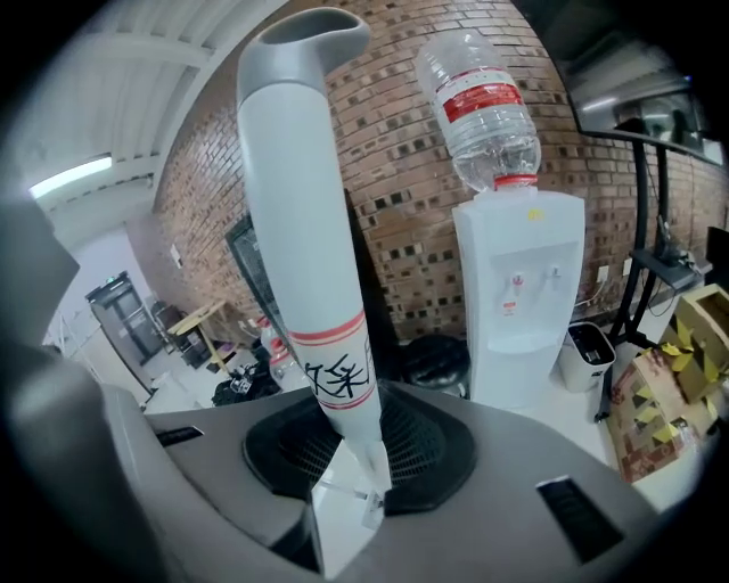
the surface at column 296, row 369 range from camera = 33.9 inches
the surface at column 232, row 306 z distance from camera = 64.4 inches
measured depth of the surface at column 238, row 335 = 74.0 inches
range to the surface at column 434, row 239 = 30.0 inches
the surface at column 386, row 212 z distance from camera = 30.1 inches
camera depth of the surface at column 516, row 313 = 16.2 inches
